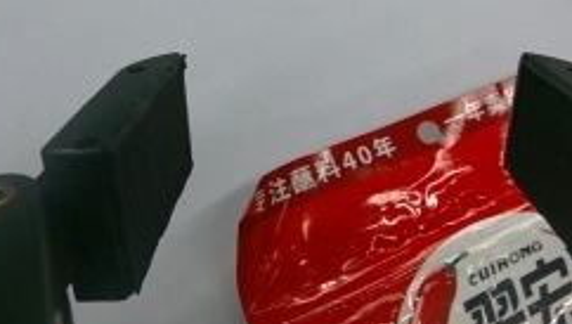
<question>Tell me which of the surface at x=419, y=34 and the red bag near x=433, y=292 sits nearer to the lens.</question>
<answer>The red bag near x=433, y=292 sits closer.</answer>
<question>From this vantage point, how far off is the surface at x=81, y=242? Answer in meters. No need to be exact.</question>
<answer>I'd estimate 0.08 meters.</answer>
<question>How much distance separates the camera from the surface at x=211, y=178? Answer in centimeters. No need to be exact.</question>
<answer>Roughly 18 centimeters.</answer>
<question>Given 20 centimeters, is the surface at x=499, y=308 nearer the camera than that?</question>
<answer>Yes</answer>
